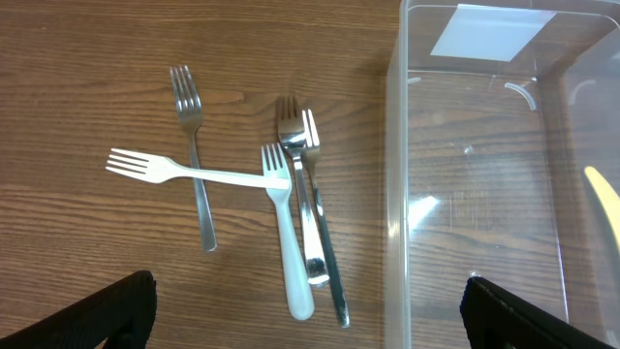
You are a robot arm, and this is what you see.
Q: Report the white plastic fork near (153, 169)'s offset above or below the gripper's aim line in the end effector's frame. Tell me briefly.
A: Move the gripper 2.2 inches down.
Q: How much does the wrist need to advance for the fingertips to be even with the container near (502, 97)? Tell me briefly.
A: Roughly 10.3 inches.
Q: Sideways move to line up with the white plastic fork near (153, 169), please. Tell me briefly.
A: It's 6.0 inches to the left.
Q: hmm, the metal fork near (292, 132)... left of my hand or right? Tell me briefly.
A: The answer is left.
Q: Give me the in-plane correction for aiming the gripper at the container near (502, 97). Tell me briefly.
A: I'd say 7.9 inches to the right and 0.1 inches up.
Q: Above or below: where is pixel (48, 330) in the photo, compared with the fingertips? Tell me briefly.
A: Pixel (48, 330) appears below the fingertips in the photo.
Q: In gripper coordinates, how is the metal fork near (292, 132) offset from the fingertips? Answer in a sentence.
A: You'd move 0.7 inches to the left, 1.0 inches down and 8.8 inches forward.
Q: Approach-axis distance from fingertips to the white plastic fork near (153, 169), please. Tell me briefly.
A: About 8.1 inches.
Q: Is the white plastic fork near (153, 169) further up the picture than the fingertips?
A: Yes.
